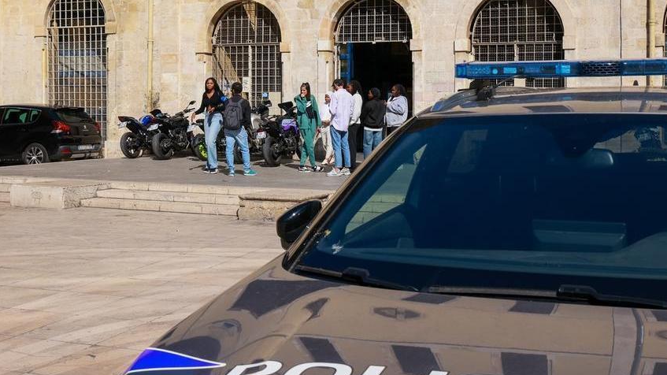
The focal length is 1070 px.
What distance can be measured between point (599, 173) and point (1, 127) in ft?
66.3

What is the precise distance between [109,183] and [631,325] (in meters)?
14.0

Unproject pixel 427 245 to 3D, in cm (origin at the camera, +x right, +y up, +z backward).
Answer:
(27, -17, -310)

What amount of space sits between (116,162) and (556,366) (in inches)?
777

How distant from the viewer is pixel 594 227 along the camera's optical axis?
307 cm

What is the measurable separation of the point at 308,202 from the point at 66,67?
21.7m

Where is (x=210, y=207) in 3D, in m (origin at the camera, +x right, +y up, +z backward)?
(-1.68, -0.28, -14.62)

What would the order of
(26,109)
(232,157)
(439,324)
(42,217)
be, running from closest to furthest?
(439,324) < (42,217) < (232,157) < (26,109)

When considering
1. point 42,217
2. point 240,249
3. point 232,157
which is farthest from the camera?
point 232,157

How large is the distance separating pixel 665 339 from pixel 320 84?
19994 mm

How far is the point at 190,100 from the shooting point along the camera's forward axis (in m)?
23.0

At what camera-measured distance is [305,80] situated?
2226 cm

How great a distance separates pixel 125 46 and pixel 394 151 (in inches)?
817

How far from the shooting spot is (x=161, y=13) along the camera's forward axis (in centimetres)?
2319

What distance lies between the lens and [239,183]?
16741 mm

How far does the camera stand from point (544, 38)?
67.7 ft

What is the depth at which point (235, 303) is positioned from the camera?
9.12 ft

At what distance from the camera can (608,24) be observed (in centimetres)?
1997

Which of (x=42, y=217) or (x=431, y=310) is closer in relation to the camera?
(x=431, y=310)

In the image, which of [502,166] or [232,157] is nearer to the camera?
[502,166]

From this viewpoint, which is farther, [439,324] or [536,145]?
[536,145]

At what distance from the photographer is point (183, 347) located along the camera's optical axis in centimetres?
248

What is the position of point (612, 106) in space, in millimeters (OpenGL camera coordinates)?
(888, 257, -3397)
